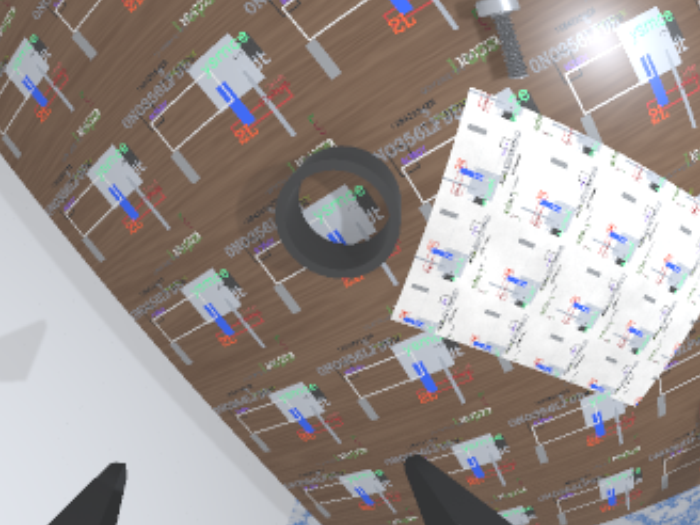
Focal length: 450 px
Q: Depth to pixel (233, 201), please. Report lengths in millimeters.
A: Depth: 377 mm.
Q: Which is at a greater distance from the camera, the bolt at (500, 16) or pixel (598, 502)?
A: Pixel (598, 502) is further away.
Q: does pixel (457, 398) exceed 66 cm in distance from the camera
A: No
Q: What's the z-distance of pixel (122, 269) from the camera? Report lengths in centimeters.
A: 42.3 cm, roughly.
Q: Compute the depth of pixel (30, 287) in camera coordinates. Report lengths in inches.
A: Roughly 22.5 in from the viewpoint.
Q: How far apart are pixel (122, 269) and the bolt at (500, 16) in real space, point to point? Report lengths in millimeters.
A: Looks like 415 mm.
